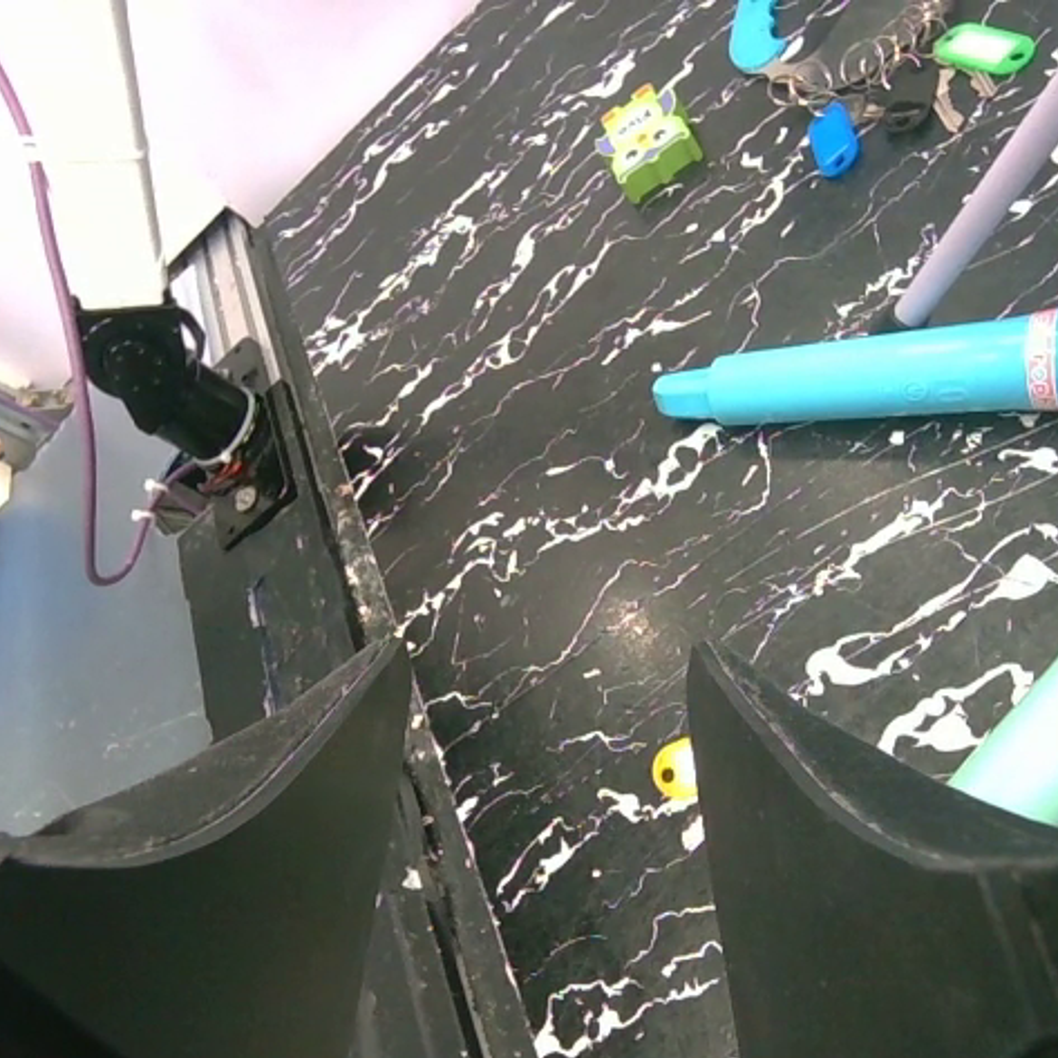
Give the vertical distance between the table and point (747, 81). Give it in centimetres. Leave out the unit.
0.0

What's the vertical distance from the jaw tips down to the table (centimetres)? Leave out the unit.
21.1

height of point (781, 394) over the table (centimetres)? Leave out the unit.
2.7

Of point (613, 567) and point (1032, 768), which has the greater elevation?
point (1032, 768)

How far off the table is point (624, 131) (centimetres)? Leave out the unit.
1.8

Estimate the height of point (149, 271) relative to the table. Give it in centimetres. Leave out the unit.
13.8

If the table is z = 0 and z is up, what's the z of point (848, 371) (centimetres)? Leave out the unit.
3.1

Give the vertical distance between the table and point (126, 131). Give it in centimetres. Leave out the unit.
19.4

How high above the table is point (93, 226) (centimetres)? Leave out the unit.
17.6

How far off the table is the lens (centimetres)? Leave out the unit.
32.8

